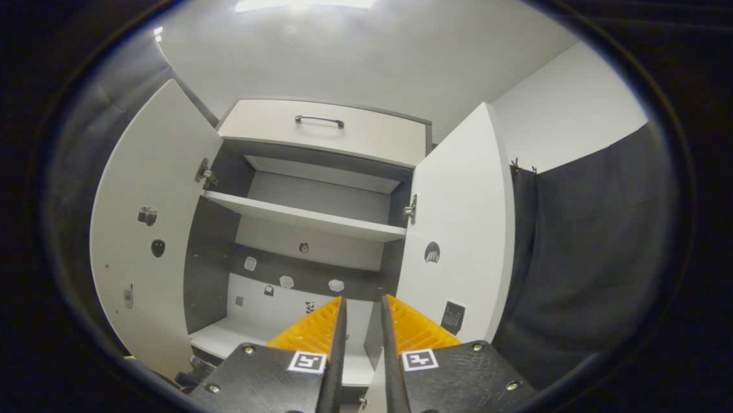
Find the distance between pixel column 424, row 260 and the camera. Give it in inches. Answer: 11.9 inches.
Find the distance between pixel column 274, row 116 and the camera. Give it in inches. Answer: 16.9 inches.
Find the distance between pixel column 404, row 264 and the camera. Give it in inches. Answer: 14.8 inches.
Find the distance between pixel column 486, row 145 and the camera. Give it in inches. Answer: 7.9 inches.
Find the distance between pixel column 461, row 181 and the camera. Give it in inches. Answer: 9.8 inches.
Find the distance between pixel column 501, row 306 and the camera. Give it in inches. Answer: 5.3 inches.
